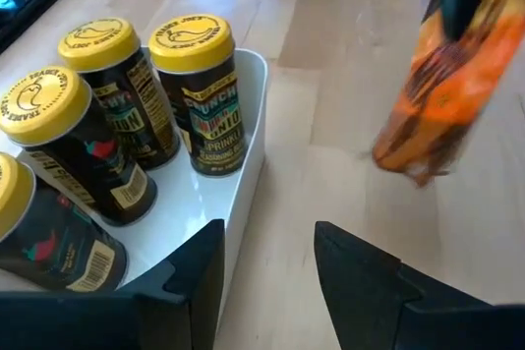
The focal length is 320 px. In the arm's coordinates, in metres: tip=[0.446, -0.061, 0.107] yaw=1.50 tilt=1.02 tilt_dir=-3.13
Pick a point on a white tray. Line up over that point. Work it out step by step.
White tray: at (198, 198)
Where the gripper would land: (273, 318)
Offset right in the image: about -0.050 m
Offset up in the image: about 0.088 m
Image right, in the arm's axes = (cos(yaw), sin(yaw)) = (cos(1.50), sin(1.50)) = (0.071, 0.997)
Image up, in the arm's axes = (-sin(yaw), cos(yaw)) = (-0.997, 0.071)
Move = offset right * image right + offset up * image up = -0.050 * (0.071, 0.997) + 0.088 * (-0.997, 0.071) = (-0.091, -0.044) m
Goal = tip + move = (0.446, -0.061) + (-0.091, -0.044) = (0.355, -0.105) m
Distance to move = sqrt((-0.091)^2 + (-0.044)^2) = 0.101 m
Lined up before moving (within 0.02 m)? 0.101 >= 0.02, so no
